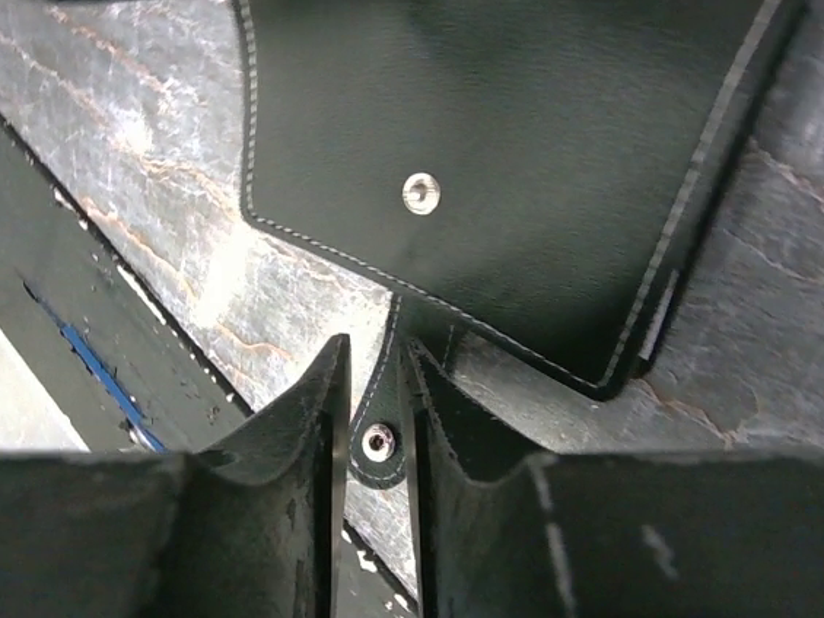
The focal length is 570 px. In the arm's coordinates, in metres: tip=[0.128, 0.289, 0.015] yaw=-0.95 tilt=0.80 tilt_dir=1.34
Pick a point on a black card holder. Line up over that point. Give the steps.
Black card holder: pixel (570, 94)
Where the gripper would land: (391, 338)
Offset right in the image ≈ 0.047 m
Offset up in the image ≈ 0.062 m
Image right, in the arm's axes = (cos(yaw), sin(yaw)) = (cos(-0.95), sin(-0.95)) = (0.582, -0.813)
Image up, in the arm's axes = (-sin(yaw), cos(yaw)) = (0.813, 0.582)
Move = offset right × image right + offset up × image up = 0.047 × (0.582, -0.813) + 0.062 × (0.813, 0.582) = (0.078, -0.002) m
Goal = tip + move = (0.128, 0.289) + (0.078, -0.002) = (0.206, 0.287) m
Distance to move = √(0.078² + (-0.002)²) = 0.078 m
Lined up before moving (within 0.02 m)? 0.078 ≥ 0.02, so no
